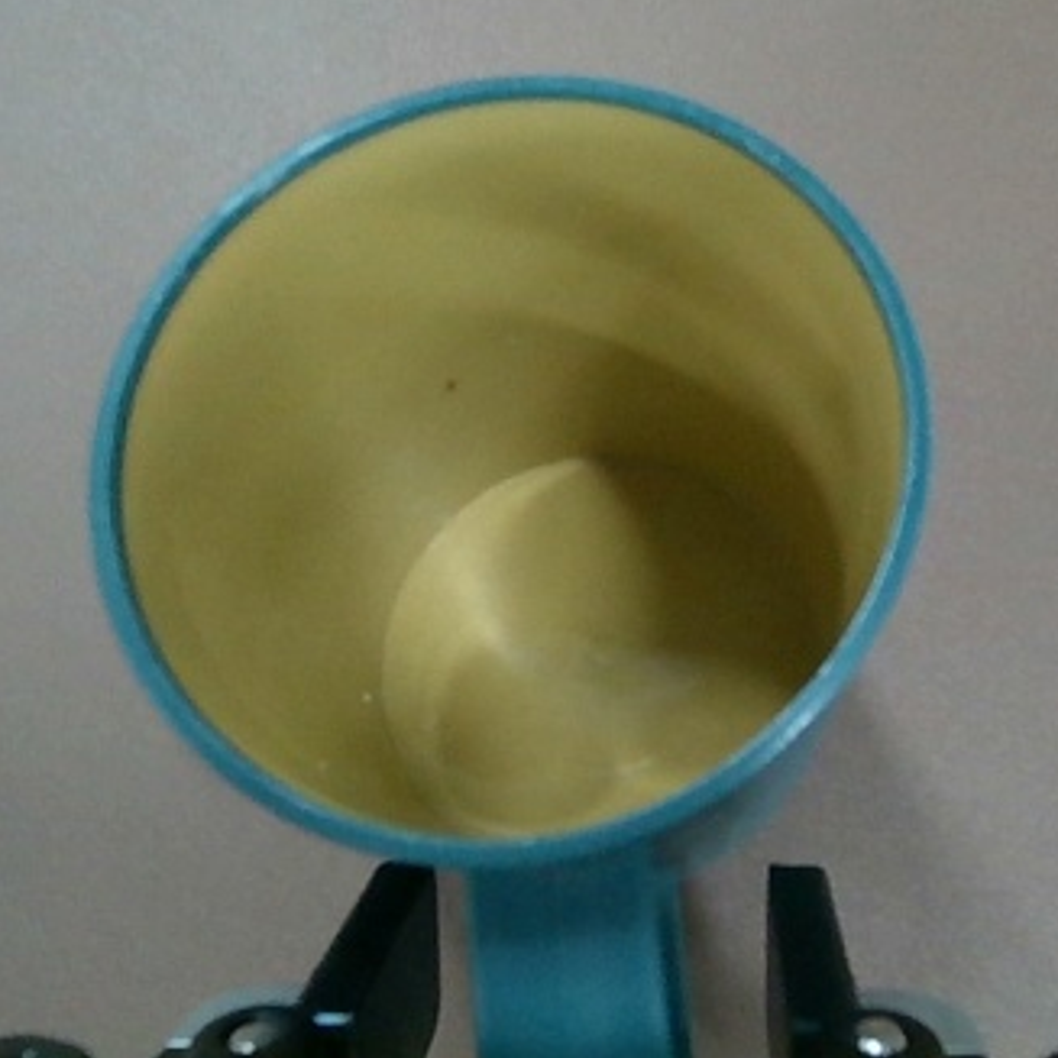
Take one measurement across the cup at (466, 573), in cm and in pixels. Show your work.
Actual span: about 7.4 cm
Edges: (98, 423), (820, 718)
Apparent span = sqrt((820 - 98)^2 + (718 - 423)^2) = 780 px
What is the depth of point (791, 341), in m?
0.15
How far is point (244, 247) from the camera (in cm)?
13.2
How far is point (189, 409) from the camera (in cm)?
13.4
